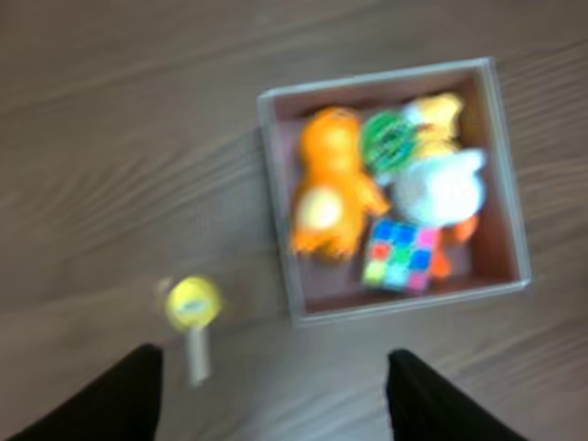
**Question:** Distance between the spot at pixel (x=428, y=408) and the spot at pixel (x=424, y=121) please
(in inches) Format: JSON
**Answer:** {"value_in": 13.6}

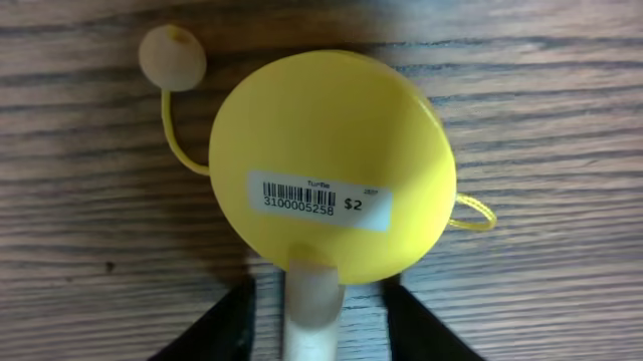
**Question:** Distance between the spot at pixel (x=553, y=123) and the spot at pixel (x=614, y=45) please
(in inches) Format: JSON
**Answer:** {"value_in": 0.8}

